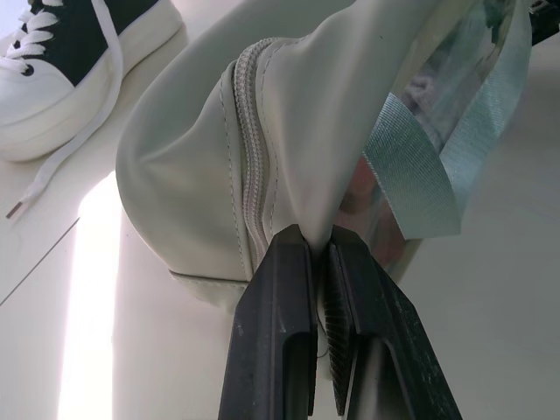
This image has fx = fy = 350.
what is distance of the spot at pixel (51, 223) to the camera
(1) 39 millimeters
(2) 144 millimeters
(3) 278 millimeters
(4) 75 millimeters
(3)
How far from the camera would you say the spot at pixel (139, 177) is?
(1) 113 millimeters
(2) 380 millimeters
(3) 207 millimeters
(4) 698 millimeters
(1)
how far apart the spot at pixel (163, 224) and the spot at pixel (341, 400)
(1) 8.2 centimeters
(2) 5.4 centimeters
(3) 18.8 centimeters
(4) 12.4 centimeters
(1)
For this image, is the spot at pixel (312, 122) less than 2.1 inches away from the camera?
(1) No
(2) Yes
(1)
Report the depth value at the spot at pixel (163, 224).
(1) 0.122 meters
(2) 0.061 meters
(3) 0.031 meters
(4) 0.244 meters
(1)
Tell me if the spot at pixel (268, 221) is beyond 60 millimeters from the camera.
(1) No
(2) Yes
(2)
